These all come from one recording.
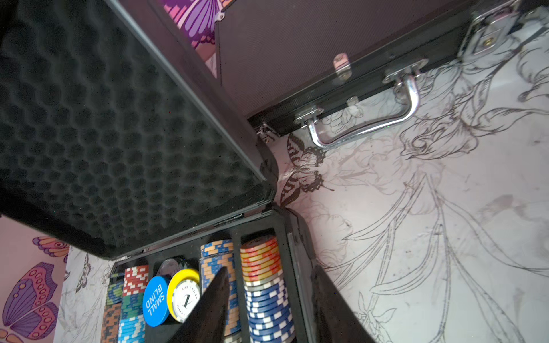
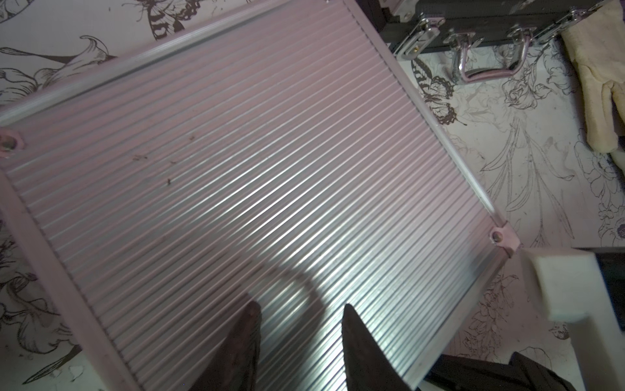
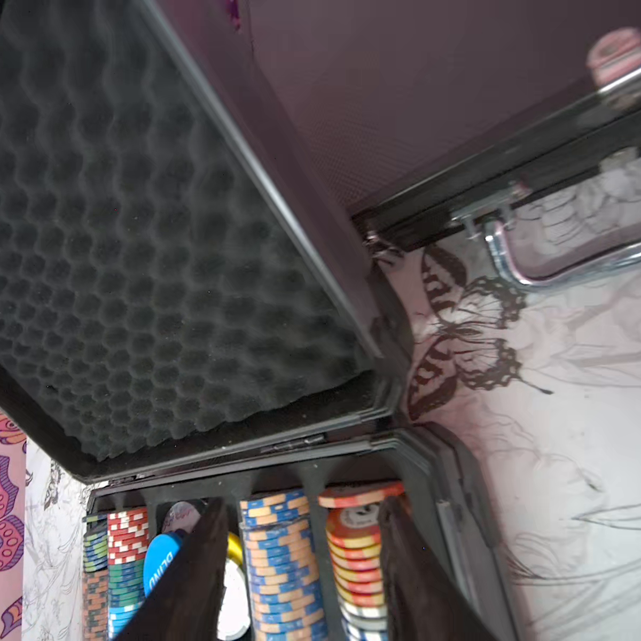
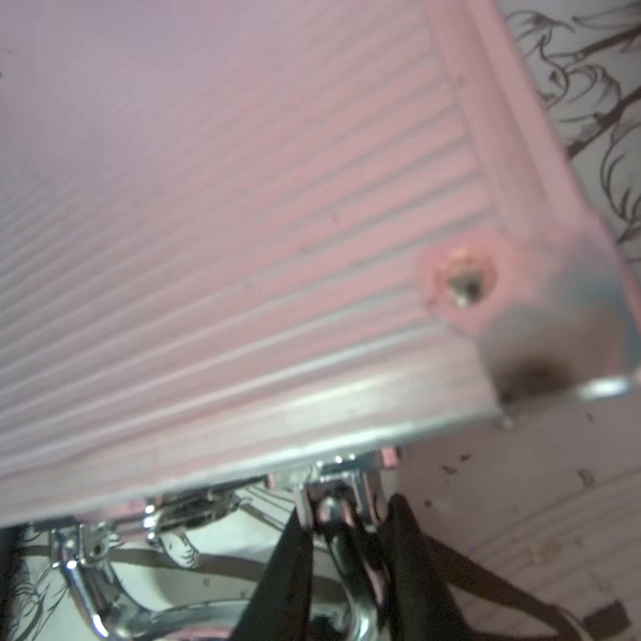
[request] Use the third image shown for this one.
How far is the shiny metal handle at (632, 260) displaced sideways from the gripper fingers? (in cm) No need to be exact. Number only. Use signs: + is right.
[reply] +13
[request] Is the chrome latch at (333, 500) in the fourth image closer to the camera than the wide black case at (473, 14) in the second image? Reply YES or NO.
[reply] YES.
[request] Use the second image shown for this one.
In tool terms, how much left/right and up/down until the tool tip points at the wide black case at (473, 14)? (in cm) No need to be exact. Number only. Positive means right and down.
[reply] (+15, -13)
